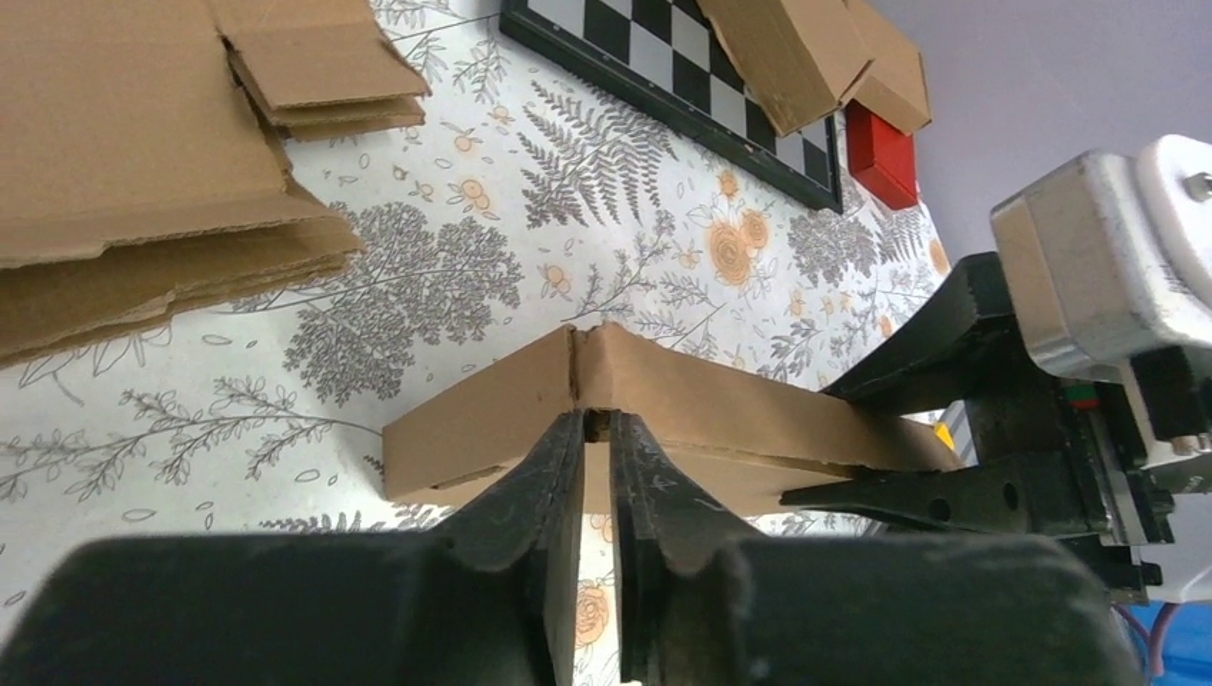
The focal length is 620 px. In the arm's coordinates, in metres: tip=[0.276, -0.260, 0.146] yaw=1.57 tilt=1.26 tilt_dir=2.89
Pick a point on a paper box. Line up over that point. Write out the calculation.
Paper box: pixel (793, 43)
Where the gripper would land: (589, 429)
Gap right in the image ~ 0.213 m
Gap up in the image ~ 0.291 m
Image right, in the arm's axes = (cos(yaw), sin(yaw)) = (cos(1.57), sin(1.57)) = (0.001, 1.000)
Image up, in the arm's axes = (-sin(yaw), cos(yaw)) = (-1.000, 0.001)
Move = gap right * image right + gap up * image up = 0.213 * (0.001, 1.000) + 0.291 * (-1.000, 0.001) = (-0.291, 0.213) m
Target = tip + move = (0.276, -0.260) + (-0.291, 0.213) = (-0.015, -0.047) m
Distance to move = sqrt((-0.291)**2 + 0.213**2) = 0.361 m
Already lined up (within 0.02 m)? 0.361 >= 0.02, so no
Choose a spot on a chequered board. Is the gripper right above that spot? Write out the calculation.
Chequered board: pixel (638, 46)
Where the gripper would land: (589, 429)
Gap right in the image ~ 0.113 m
Gap up in the image ~ 0.262 m
Image right, in the arm's axes = (cos(yaw), sin(yaw)) = (cos(1.57), sin(1.57)) = (0.001, 1.000)
Image up, in the arm's axes = (-sin(yaw), cos(yaw)) = (-1.000, 0.001)
Move = gap right * image right + gap up * image up = 0.113 * (0.001, 1.000) + 0.262 * (-1.000, 0.001) = (-0.262, 0.113) m
Target = tip + move = (0.276, -0.260) + (-0.262, 0.113) = (0.014, -0.147) m
Distance to move = sqrt((-0.262)**2 + 0.113**2) = 0.285 m
Lined up (within 0.02 m)? 0.285 >= 0.02, so no
